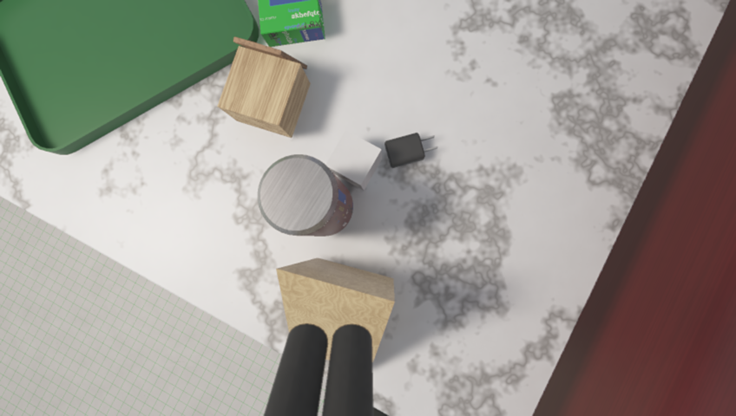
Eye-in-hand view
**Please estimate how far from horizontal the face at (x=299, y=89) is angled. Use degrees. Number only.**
90

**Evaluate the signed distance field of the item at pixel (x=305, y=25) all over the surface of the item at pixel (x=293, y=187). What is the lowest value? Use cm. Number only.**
16

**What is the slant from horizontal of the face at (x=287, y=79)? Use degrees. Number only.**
0

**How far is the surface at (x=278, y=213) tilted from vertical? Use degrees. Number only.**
90

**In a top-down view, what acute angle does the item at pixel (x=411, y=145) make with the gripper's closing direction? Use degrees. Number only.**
15

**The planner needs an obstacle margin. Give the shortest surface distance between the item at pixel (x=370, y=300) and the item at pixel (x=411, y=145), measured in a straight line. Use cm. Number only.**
12

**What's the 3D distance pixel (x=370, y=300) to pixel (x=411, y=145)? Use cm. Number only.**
19

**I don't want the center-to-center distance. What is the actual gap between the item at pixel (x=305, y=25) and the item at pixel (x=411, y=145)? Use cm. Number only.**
14

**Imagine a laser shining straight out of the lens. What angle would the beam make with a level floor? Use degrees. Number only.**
84

